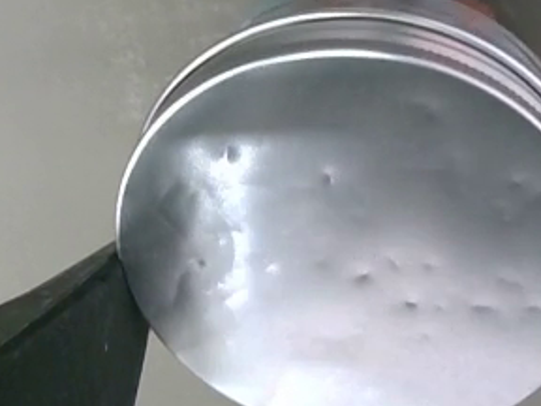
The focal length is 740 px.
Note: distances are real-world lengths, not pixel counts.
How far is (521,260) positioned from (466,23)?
1.54 inches

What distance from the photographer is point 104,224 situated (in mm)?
225

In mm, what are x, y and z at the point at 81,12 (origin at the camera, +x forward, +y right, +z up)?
(193, -48, 49)

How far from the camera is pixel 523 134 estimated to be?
10.3cm

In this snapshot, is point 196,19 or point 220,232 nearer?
point 220,232

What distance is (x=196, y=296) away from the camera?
5.20 inches

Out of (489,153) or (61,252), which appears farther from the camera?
(61,252)

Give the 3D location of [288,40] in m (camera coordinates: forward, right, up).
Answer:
(0.109, 0.003, 0.024)

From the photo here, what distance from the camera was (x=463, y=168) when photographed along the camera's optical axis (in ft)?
0.356

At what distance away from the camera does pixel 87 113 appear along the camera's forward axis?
20.8cm

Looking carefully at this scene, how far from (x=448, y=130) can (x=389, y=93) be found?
0.010 meters

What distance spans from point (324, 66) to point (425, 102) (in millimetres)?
16

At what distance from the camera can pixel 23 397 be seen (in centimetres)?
9.5

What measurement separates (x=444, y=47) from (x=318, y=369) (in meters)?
0.063

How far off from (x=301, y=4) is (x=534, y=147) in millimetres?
44

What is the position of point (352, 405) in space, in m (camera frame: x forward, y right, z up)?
(0.138, 0.015, -0.037)

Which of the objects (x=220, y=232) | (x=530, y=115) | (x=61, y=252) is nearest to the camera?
(x=530, y=115)

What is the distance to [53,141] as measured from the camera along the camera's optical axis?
0.214 m

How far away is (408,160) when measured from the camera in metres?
0.110

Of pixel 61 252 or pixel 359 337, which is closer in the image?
pixel 359 337

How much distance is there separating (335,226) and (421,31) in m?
0.034

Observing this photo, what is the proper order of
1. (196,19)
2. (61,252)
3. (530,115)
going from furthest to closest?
(61,252), (196,19), (530,115)

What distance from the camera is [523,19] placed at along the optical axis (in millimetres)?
171
